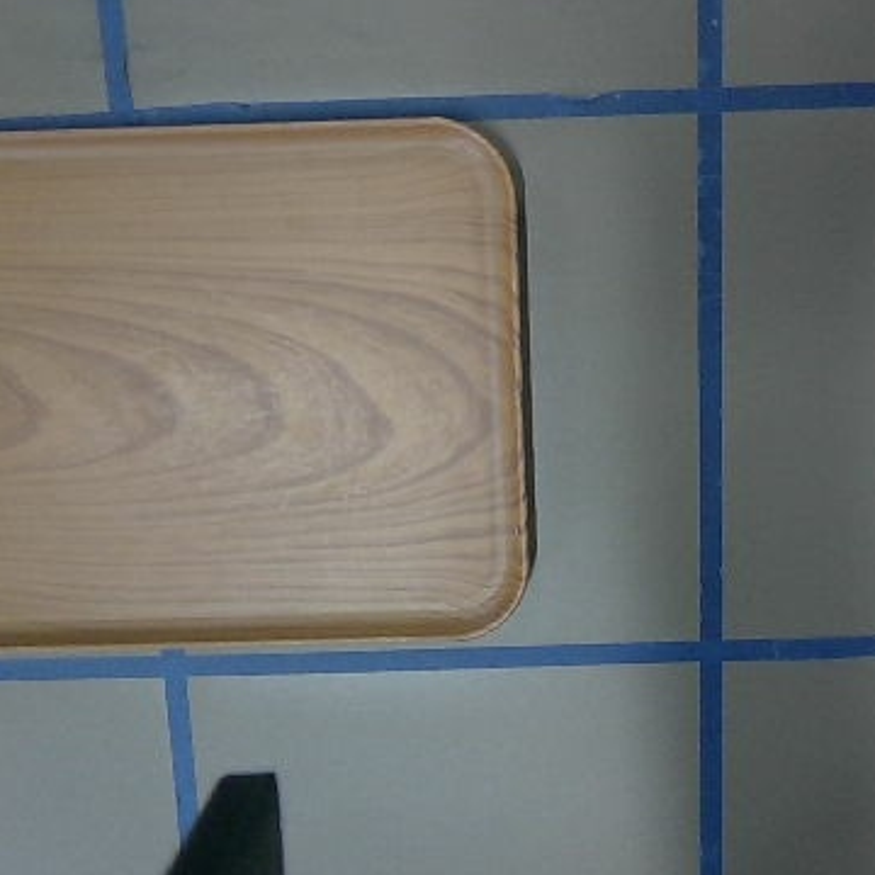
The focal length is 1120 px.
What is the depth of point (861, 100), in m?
0.461
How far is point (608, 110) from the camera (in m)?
0.463
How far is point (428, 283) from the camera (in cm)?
47.5
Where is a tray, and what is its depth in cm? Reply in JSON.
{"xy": [147, 387], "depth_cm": 48.4}
